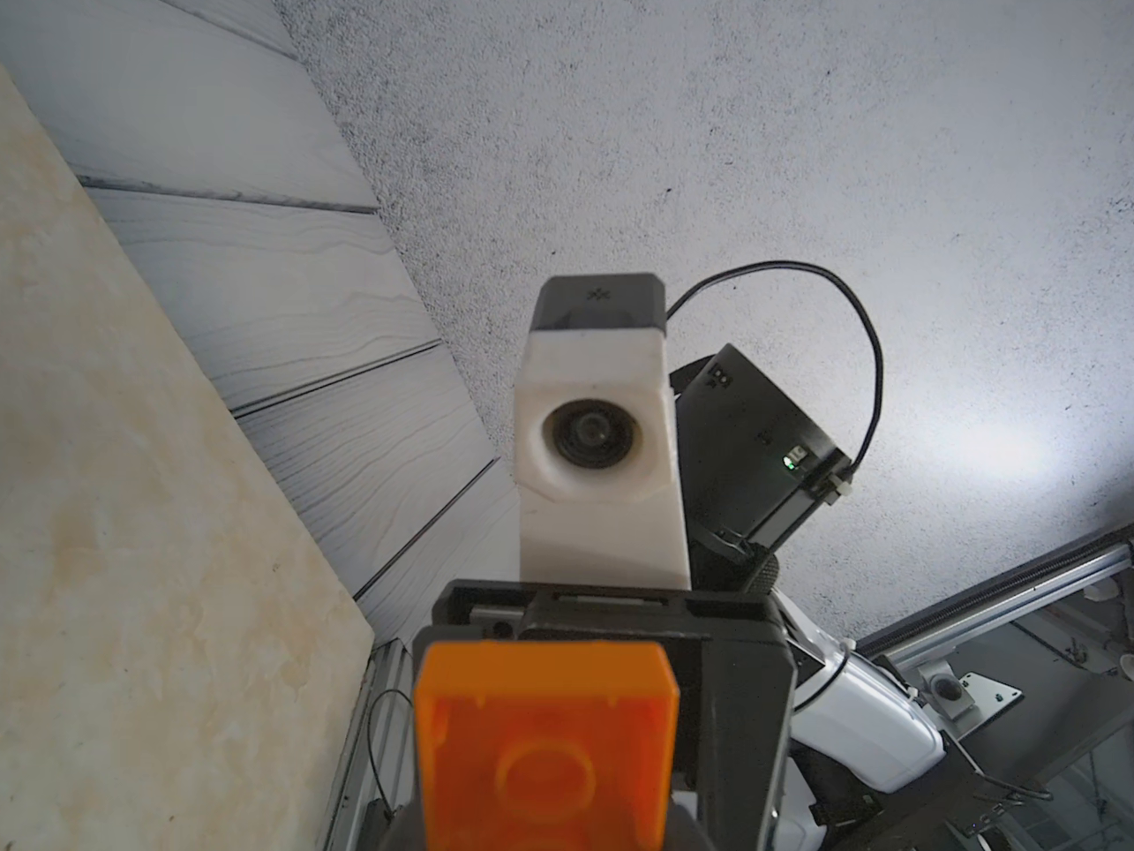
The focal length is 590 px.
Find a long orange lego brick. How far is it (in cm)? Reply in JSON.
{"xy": [545, 745], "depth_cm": 7.0}
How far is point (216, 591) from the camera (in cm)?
44.0
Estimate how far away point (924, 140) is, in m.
0.85
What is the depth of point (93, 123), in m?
0.50
